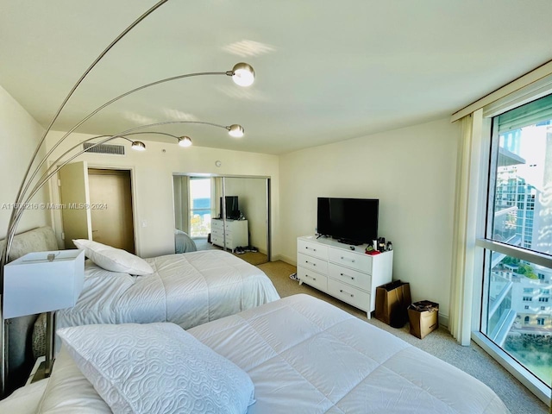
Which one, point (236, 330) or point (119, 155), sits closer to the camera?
point (236, 330)

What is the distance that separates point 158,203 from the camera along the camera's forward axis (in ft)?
12.2

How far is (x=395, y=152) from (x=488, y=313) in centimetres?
209

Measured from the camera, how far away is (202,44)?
1.30 metres

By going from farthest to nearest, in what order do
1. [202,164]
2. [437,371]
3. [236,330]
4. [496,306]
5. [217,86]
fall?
[202,164], [496,306], [217,86], [236,330], [437,371]

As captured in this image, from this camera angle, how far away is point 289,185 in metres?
4.91

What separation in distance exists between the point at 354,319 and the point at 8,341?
88.2 inches

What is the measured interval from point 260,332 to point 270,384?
1.28ft

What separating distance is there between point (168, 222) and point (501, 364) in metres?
4.43

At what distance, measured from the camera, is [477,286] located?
237 centimetres

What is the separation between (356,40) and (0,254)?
2658mm

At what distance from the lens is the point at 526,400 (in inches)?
68.2

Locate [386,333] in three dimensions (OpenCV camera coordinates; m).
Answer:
(0.72, 0.82, 1.47)

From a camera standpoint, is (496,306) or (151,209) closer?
(496,306)

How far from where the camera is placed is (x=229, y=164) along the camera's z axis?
14.6 ft

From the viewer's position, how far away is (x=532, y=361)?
1909mm

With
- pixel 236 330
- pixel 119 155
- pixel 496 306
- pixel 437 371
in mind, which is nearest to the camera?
pixel 437 371

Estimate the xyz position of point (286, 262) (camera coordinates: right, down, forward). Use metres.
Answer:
(0.24, 1.24, 5.04)

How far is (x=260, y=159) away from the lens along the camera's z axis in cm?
487

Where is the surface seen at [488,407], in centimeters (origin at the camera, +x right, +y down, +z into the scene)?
(90, 85, 96)

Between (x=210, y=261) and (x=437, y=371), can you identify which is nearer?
(x=437, y=371)

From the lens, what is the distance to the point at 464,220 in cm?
232

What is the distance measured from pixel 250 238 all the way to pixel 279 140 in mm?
2416
